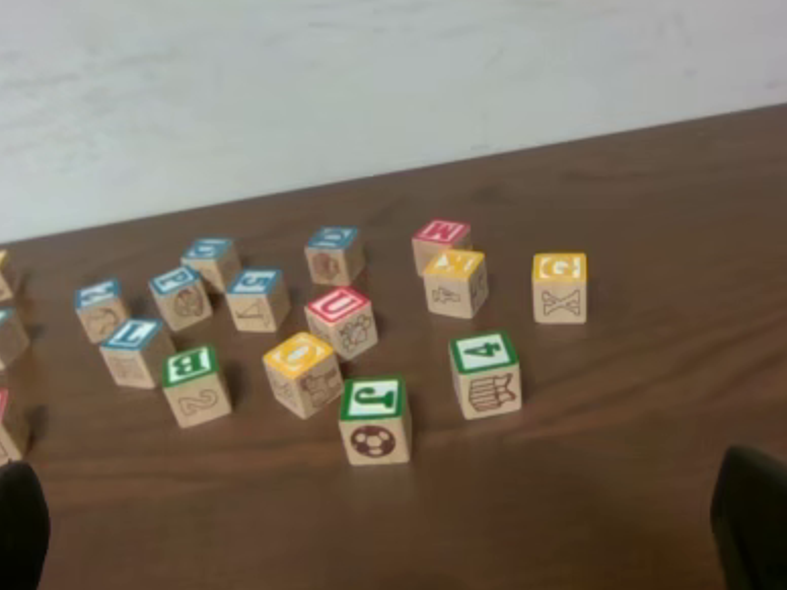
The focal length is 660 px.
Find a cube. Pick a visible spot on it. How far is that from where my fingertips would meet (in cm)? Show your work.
Where the fingertips would meet: pixel (365, 520), depth ≈ 9.5 cm
Cube: pixel (483, 353), depth ≈ 33.1 cm
Ahead = object depth - fingertip depth = 33.1 - 9.5 = 23.6 cm
Right of the fingertips ≈ 5.9 cm
Down from the fingertips ≈ 0.3 cm
Total distance = √(ahead² + right² + down²) = √(23.6² + 5.9² + 0.3²) = 24.3 cm
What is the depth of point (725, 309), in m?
0.372
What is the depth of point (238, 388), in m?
0.390
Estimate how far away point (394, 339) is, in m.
0.404
